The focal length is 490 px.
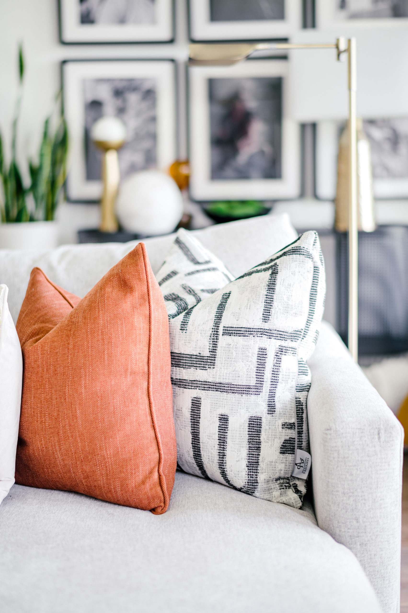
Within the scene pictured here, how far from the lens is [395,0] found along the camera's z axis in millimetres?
2262

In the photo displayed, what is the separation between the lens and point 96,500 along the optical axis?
2.65 ft

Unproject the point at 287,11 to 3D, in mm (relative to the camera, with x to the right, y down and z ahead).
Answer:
(387, -1372, 2287)

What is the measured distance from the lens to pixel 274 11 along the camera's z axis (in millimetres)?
2287

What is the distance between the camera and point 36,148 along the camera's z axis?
2408 mm

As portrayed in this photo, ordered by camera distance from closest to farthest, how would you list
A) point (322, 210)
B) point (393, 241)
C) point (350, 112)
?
point (350, 112) < point (393, 241) < point (322, 210)

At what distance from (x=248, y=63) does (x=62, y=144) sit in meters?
0.95

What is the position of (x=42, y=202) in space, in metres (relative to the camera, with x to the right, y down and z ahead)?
(-0.76, -0.49, 2.31)

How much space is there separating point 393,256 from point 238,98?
1.05 metres

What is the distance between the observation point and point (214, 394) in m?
0.82

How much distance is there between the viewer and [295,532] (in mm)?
697

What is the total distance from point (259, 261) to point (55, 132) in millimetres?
1658

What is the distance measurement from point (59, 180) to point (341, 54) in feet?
4.50

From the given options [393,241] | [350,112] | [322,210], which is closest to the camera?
[350,112]

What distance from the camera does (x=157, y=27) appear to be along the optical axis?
2307mm

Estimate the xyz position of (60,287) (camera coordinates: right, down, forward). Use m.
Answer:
(-0.32, -0.04, 1.10)

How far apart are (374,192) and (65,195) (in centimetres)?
148

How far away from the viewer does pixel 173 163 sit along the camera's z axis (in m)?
2.33

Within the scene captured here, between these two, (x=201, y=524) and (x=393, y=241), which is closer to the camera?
(x=201, y=524)

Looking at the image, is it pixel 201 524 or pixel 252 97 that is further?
pixel 252 97

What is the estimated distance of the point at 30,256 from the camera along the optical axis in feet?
4.06

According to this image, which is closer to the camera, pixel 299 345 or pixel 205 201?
pixel 299 345

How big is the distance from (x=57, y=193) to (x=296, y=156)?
45.6 inches
